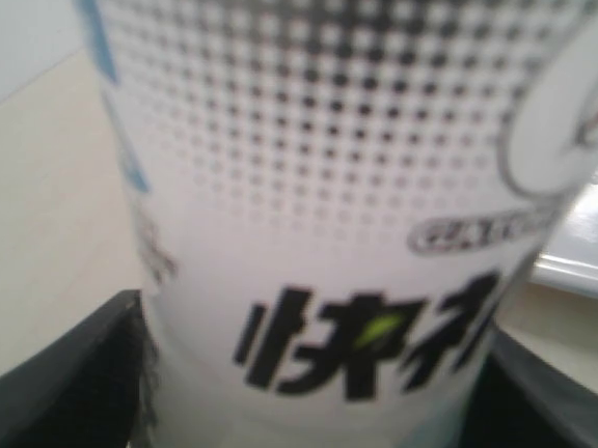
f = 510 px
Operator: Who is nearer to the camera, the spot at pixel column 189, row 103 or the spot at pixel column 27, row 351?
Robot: the spot at pixel column 189, row 103
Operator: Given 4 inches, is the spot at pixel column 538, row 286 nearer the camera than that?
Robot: no
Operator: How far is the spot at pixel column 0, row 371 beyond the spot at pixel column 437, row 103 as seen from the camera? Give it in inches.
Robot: 5.6 inches
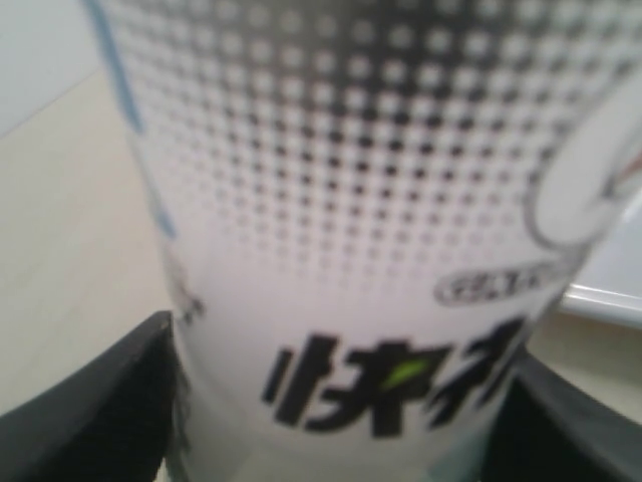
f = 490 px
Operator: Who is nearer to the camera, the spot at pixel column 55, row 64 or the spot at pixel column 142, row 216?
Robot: the spot at pixel column 142, row 216
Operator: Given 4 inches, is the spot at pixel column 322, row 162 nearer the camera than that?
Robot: yes
